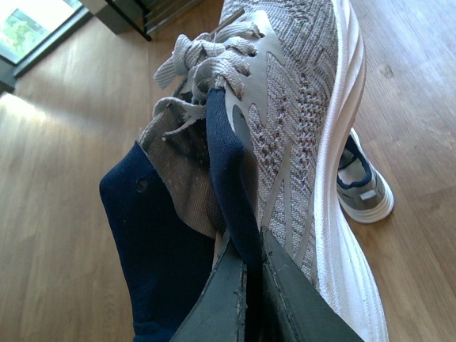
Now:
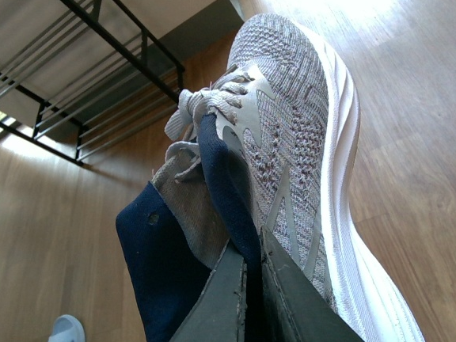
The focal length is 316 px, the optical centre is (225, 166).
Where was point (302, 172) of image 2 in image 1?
[303, 150]
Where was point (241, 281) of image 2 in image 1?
on the gripper
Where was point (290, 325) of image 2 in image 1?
on the gripper
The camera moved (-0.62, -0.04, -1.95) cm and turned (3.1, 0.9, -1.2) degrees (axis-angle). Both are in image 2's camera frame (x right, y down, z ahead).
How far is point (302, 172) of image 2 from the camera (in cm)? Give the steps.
In image 1: (303, 150)
Lens distortion: small
With the camera's turn undone = (303, 150) rotated by (-3.1, -0.9, 1.2) degrees = (298, 169)
Parallax in x = 298 - 302 = -4 px, too small to triangulate
Depth ≈ 13.9 cm
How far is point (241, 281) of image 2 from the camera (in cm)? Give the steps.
In image 1: it moves with the camera, so can't triangulate
Depth ≈ 7.2 cm
